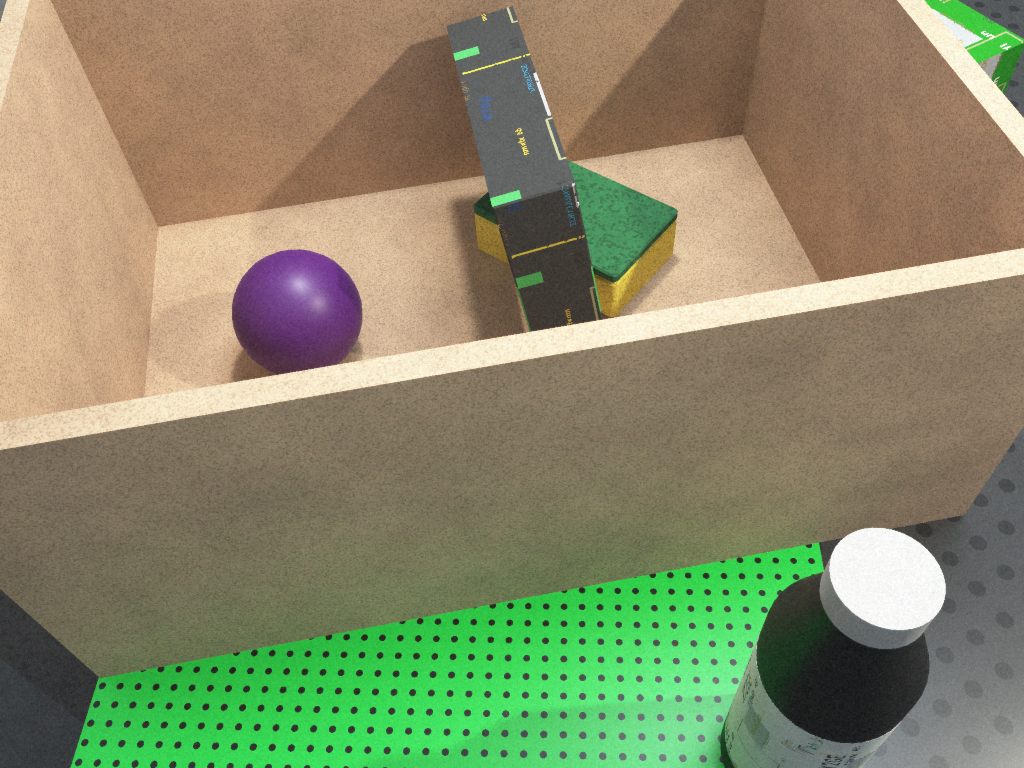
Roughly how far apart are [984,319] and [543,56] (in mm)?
312

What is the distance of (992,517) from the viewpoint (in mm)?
437

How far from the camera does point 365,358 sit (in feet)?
1.676

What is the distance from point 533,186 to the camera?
1.312 ft

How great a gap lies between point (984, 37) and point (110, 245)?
0.508 metres

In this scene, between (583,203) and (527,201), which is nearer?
(527,201)

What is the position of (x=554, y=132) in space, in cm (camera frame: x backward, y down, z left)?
(-42.0, -11.3, -1.9)

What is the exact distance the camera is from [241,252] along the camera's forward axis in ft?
1.860

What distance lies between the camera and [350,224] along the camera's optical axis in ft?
1.894

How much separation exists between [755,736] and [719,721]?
0.064 m

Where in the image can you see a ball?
(296, 312)

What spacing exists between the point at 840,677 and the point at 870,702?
13 millimetres

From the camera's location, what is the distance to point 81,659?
0.394m

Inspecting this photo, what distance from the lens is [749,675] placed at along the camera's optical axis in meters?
0.317

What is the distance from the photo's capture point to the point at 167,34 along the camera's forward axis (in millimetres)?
489

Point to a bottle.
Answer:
(838, 658)

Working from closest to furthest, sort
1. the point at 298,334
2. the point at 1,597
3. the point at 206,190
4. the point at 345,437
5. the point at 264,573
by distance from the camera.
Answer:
the point at 345,437 < the point at 264,573 < the point at 298,334 < the point at 206,190 < the point at 1,597

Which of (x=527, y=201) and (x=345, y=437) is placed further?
(x=527, y=201)

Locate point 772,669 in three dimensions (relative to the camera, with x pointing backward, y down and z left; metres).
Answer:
(-0.287, 0.088, -0.080)
